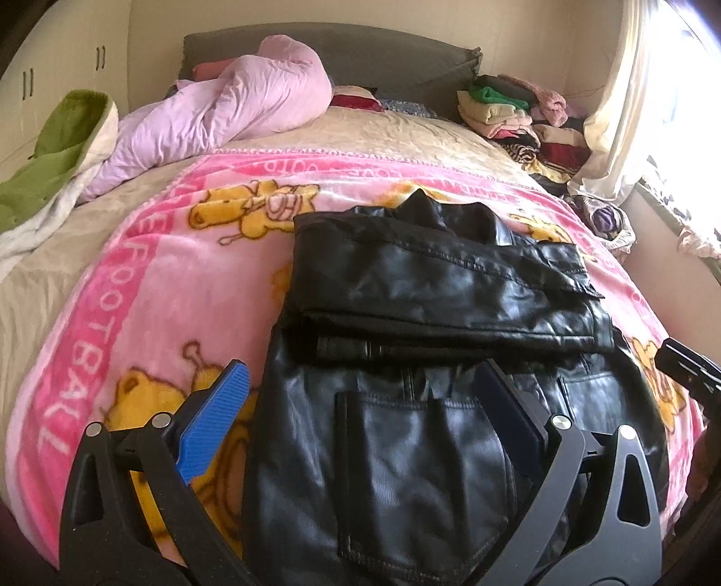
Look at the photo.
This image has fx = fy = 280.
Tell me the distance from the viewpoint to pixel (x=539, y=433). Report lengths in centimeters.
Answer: around 6.1cm
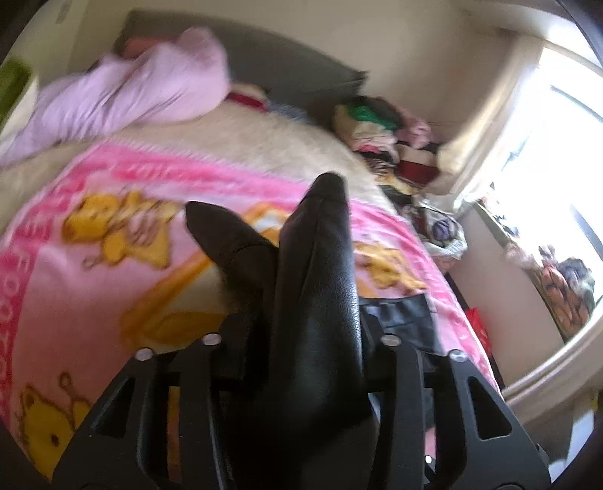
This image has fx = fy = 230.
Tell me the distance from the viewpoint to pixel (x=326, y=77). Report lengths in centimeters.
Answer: around 155.1cm
